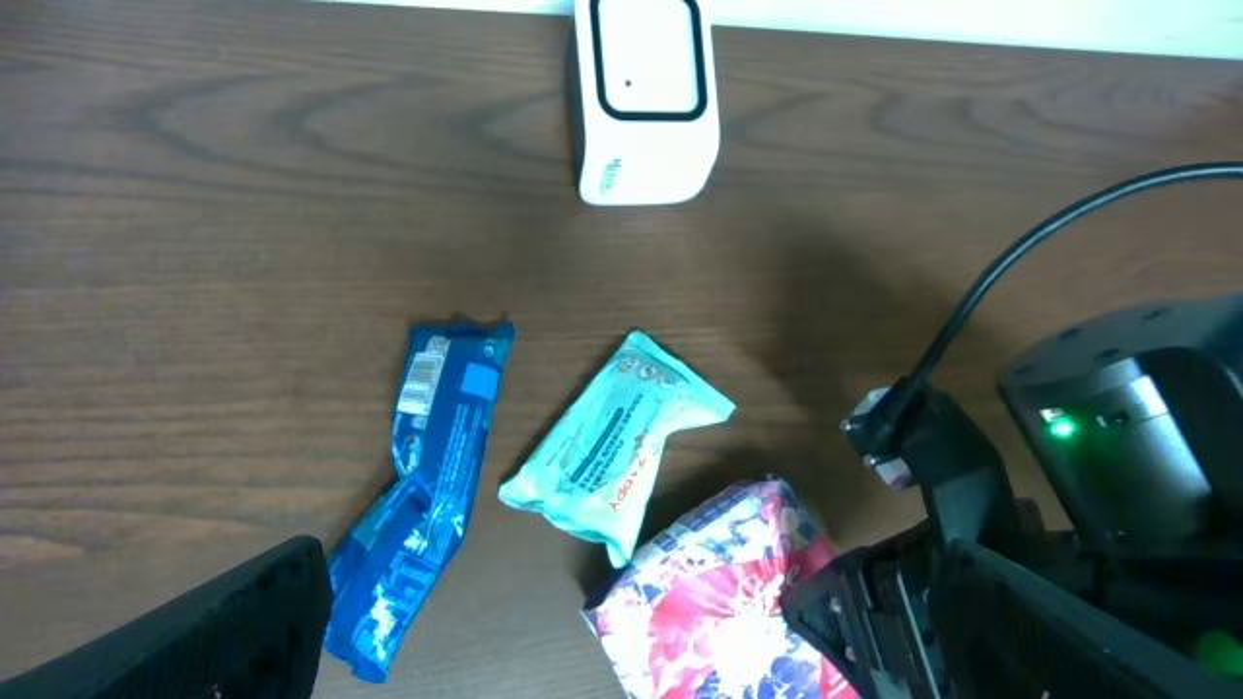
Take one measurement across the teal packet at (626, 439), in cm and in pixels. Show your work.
Actual size ≈ 12.1 cm
Endpoints: (561, 528), (682, 363)
Apparent size = sqrt((682 - 561)^2 + (528 - 363)^2) = 205 px
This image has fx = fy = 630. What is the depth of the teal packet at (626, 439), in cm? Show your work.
Depth = focal length * actual size / apparent size = 630 * 12.1 / 205 = 37.2 cm
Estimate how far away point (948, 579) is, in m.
0.092
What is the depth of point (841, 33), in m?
0.548
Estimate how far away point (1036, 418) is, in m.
0.190
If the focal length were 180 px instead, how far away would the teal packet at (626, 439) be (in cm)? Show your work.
Depth = focal length * actual size / apparent size = 180 * 12.1 / 205 = 10.6 cm
